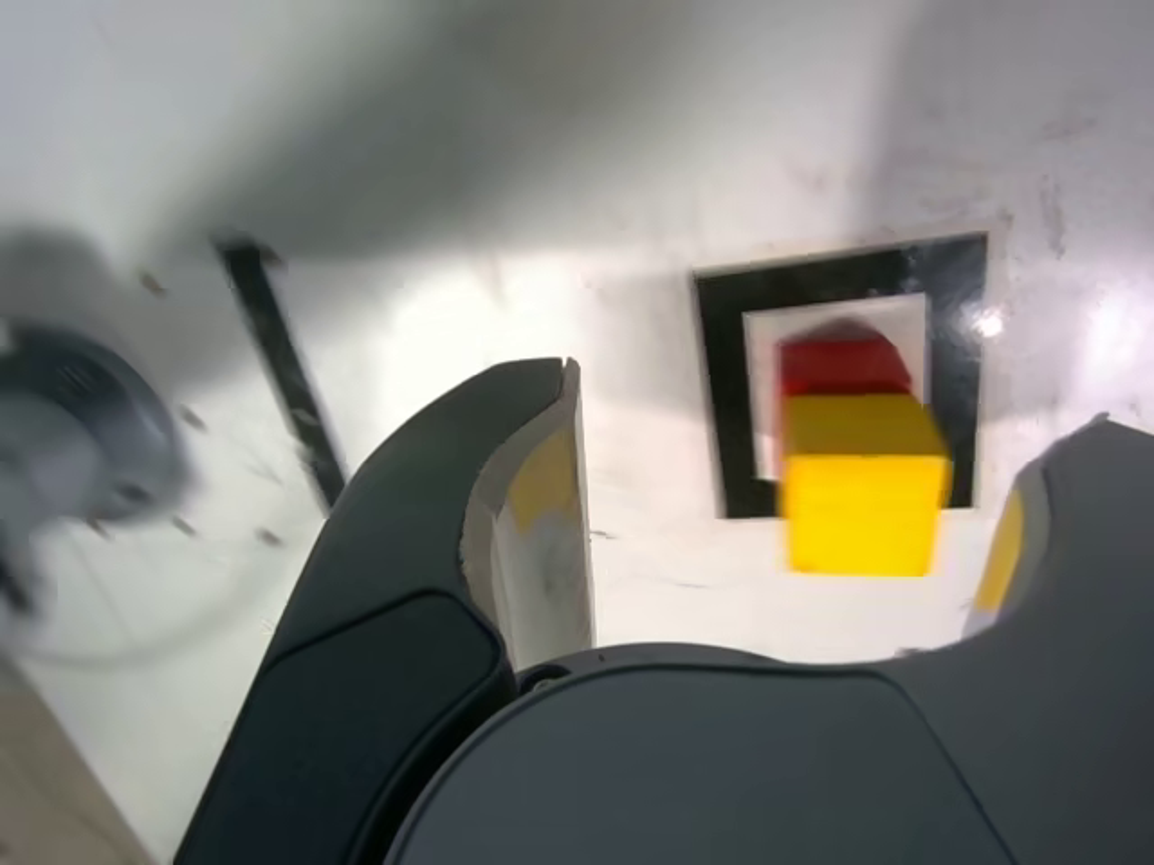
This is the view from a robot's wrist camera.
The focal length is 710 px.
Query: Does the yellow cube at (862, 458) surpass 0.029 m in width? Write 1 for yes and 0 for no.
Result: 1
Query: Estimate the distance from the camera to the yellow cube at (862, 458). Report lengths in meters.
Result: 0.185
